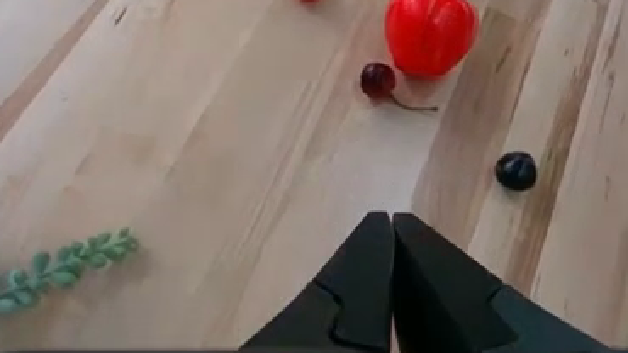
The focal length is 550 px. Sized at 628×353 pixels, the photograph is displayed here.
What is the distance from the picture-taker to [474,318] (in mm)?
65

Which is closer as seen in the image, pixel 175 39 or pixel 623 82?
pixel 175 39

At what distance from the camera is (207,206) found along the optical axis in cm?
31.7

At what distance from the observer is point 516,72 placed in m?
0.37

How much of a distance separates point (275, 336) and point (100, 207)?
0.27 meters

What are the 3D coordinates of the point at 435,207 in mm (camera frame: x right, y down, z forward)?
(74, 19, 334)

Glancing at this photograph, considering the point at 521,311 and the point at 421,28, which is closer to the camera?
the point at 521,311

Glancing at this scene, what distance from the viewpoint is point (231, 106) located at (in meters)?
0.34

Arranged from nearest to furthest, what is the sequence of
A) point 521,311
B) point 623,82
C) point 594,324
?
point 521,311
point 594,324
point 623,82

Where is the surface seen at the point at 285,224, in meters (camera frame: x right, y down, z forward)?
(-0.016, 0.027, 0.319)

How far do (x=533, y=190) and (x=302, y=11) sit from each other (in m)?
0.19

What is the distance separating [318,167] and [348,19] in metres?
0.11

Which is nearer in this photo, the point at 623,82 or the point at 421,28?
the point at 421,28

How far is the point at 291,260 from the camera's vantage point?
1.029 ft

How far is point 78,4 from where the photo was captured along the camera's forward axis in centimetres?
34.4

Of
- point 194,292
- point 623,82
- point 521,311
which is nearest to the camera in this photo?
point 521,311

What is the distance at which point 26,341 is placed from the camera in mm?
285

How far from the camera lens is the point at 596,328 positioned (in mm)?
324

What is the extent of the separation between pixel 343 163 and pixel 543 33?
184 mm

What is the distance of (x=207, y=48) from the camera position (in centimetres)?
34.6

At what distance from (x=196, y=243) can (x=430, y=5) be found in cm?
19.2

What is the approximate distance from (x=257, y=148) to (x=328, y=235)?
0.07 metres

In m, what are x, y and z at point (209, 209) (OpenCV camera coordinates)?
(-0.058, 0.018, 0.316)
